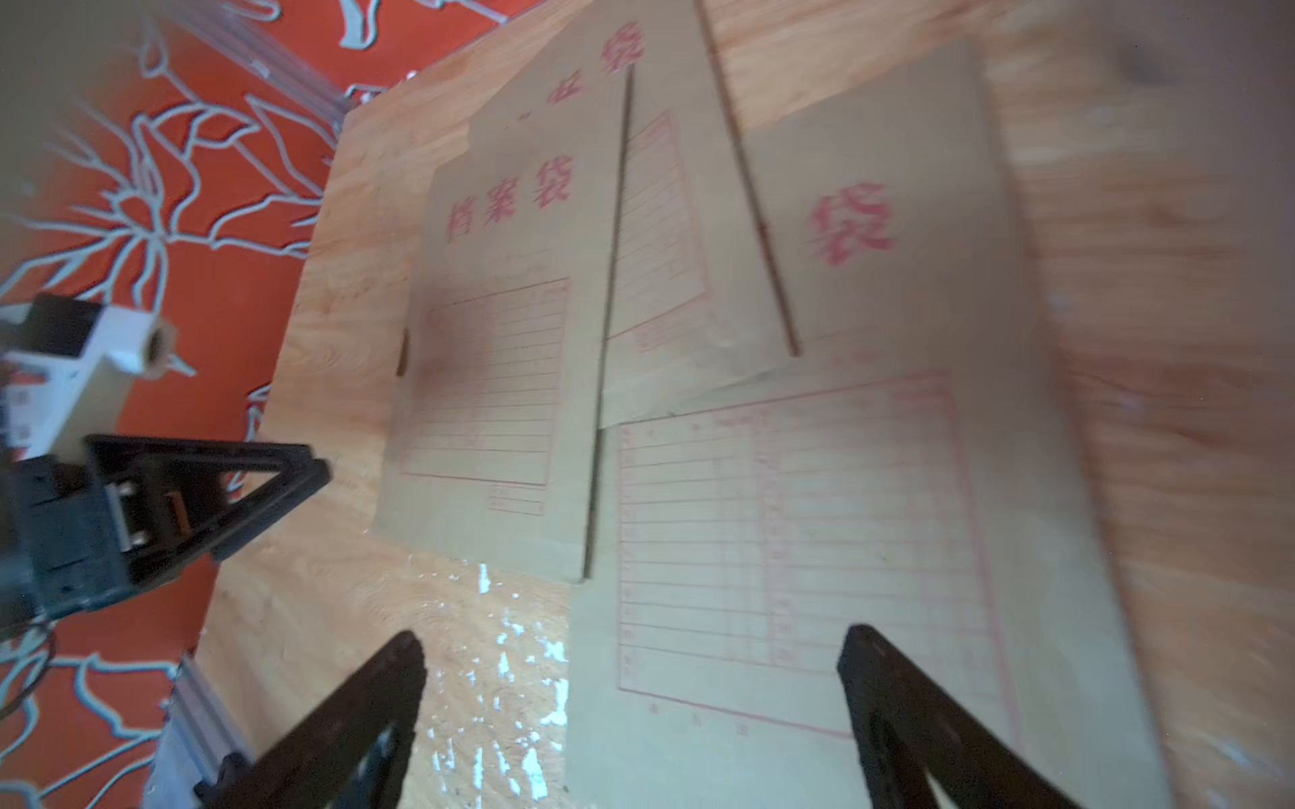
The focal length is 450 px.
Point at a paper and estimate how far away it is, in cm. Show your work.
Pixel: (865, 487)
Edges: (593, 546), (1065, 423)
Span in pixels = √((1065 - 593)² + (546 - 423)²) = 488 px
Real span ≈ 22.3 cm
Depth = focal length × real span / span in pixels = 450 × 22.3 / 488 = 20.6 cm
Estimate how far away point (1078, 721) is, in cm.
15.1
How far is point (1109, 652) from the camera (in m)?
0.151
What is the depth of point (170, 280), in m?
0.556
